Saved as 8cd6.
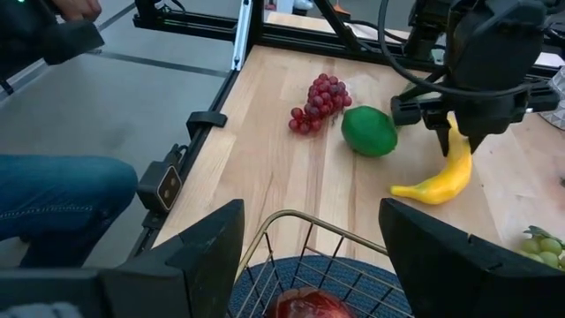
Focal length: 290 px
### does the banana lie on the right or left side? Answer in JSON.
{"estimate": "right"}

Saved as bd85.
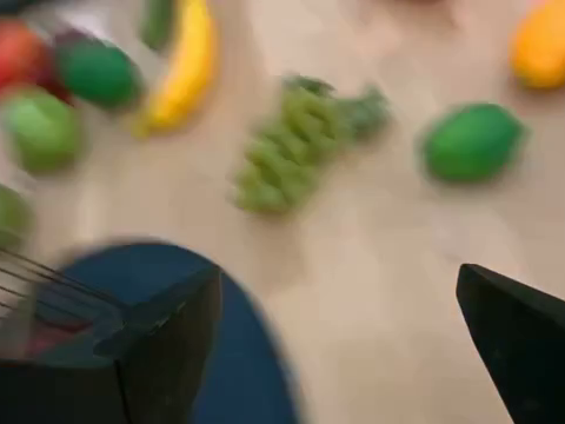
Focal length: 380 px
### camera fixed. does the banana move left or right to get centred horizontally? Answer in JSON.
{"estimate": "right"}

